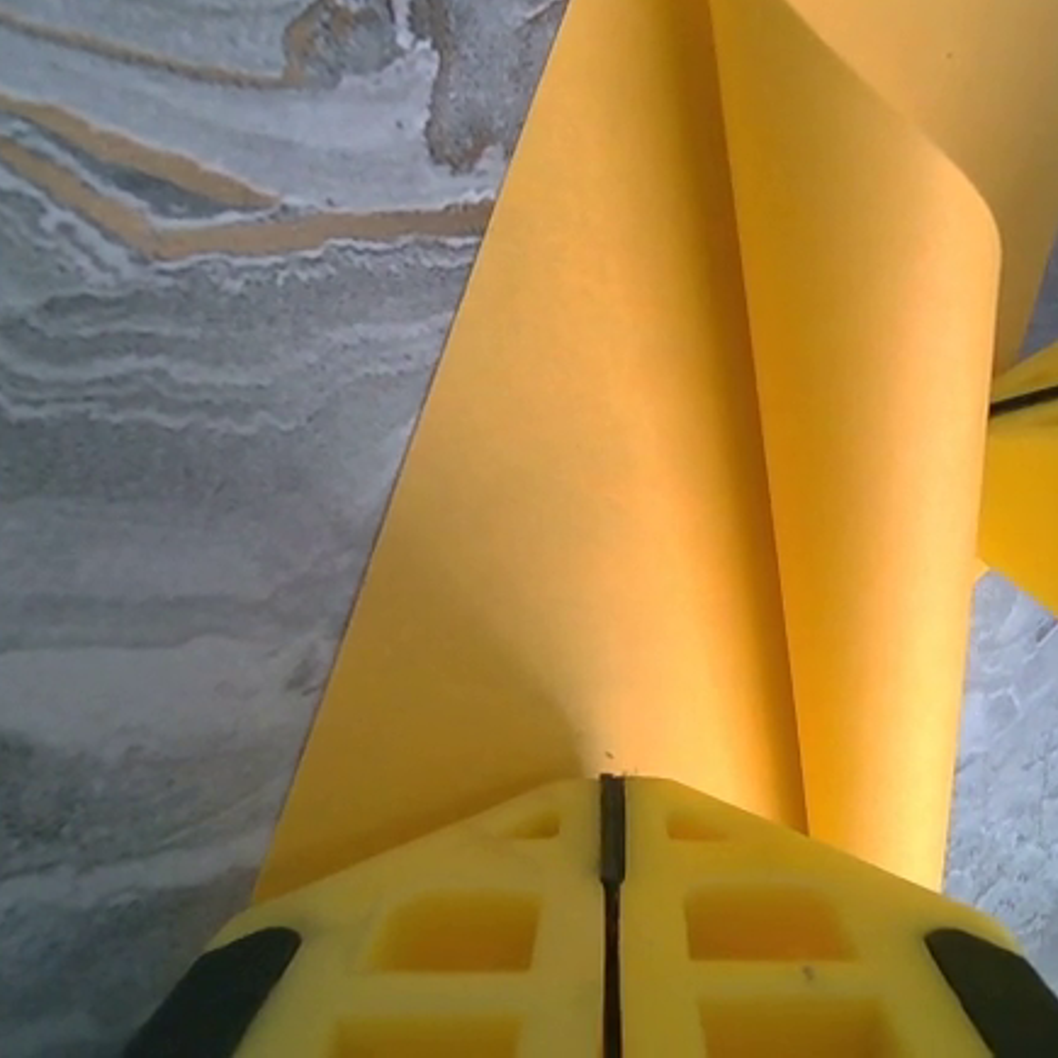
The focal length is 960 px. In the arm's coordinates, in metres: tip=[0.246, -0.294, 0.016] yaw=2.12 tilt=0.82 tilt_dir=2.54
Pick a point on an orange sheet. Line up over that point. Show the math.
Orange sheet: pixel (674, 553)
Where the gripper would land: (585, 821)
Error right in the image ~ 0.010 m
Error up in the image ~ 0.026 m
Image right, in the arm's axes = (cos(yaw), sin(yaw)) = (cos(2.12), sin(2.12)) = (-0.522, 0.853)
Image up, in the arm's axes = (-sin(yaw), cos(yaw)) = (-0.853, -0.522)
Move = error right * image right + error up * image up = 0.010 * (-0.522, 0.853) + 0.026 * (-0.853, -0.522) = (-0.027, -0.005) m
New position = tip + move = (0.246, -0.294) + (-0.027, -0.005) = (0.219, -0.299) m
Length of the move = sqrt((-0.027)**2 + (-0.005)**2) = 0.027 m
Already lined up (within 0.02 m)? 0.027 >= 0.02, so no
